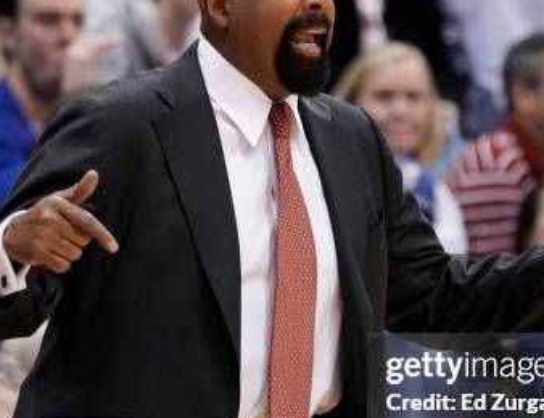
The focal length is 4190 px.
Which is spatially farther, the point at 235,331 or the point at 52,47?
the point at 52,47

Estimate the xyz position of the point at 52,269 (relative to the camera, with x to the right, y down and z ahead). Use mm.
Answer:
(-318, 87, 6051)

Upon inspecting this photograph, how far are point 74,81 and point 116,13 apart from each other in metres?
2.10

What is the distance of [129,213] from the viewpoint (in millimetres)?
6508

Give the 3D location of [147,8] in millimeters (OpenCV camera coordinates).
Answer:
(-479, -769, 16073)

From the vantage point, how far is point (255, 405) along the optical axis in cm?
648

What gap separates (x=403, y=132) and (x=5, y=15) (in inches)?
58.9

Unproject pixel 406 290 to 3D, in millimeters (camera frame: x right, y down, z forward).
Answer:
(234, 142, 7288)

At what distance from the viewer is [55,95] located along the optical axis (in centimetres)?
1486

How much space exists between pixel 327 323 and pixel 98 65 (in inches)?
318

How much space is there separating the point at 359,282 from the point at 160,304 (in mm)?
444

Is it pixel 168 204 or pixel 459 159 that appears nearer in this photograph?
pixel 168 204

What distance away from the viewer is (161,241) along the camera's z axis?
646cm

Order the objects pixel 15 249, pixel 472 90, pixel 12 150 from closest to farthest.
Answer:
pixel 15 249, pixel 12 150, pixel 472 90

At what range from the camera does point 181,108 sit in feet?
22.0

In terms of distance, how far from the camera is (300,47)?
664cm

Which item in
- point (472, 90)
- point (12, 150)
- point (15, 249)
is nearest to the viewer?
point (15, 249)

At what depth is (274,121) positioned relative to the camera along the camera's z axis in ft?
22.4

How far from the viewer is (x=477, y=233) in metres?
15.0

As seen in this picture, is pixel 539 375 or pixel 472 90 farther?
pixel 472 90

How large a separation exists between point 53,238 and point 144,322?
420 millimetres

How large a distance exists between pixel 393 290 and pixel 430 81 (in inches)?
329

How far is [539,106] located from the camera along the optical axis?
1578 cm
